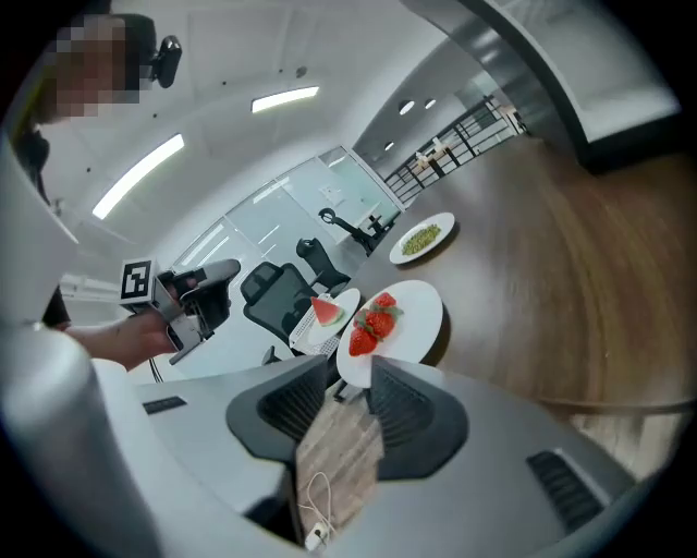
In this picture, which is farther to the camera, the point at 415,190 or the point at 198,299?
the point at 415,190

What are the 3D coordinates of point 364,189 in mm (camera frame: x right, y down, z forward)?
(387, -2050, 3543)

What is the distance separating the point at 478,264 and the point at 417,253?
12.5cm

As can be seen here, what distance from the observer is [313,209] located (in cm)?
283.6

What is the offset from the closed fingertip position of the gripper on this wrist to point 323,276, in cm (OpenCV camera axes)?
(-22.8, -6.0, 150.8)

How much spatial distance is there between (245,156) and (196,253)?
6.442 feet

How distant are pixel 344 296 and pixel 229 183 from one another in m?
3.18

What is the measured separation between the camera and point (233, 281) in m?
2.13

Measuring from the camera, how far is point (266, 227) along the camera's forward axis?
2.45m

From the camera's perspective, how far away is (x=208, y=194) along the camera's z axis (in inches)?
80.63

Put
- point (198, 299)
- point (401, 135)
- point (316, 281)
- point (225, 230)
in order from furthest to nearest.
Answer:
point (401, 135) → point (225, 230) → point (316, 281) → point (198, 299)

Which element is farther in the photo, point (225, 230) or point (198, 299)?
point (225, 230)

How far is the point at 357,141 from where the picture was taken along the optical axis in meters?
3.18

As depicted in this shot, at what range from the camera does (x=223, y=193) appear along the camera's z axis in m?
2.17

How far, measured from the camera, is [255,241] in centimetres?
235.1

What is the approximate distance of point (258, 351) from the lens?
2141 mm

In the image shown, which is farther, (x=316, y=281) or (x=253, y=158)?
(x=253, y=158)

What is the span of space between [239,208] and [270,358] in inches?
101.12

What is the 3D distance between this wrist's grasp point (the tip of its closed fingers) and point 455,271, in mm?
188

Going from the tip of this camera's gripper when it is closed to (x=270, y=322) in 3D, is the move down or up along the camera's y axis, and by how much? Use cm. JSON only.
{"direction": "down", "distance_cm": 27.8}

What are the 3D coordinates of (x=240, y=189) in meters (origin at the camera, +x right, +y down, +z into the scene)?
(-1.830, -1.498, 2.301)

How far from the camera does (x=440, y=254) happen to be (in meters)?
0.25

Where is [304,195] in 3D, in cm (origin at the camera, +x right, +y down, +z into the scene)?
(-80.0, -150.6, 279.9)

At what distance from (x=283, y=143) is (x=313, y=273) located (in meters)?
2.79

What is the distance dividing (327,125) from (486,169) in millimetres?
4329

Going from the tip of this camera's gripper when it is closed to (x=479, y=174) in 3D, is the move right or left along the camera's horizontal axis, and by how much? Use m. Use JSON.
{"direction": "right", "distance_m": 0.393}

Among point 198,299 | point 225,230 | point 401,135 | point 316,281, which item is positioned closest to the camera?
point 198,299
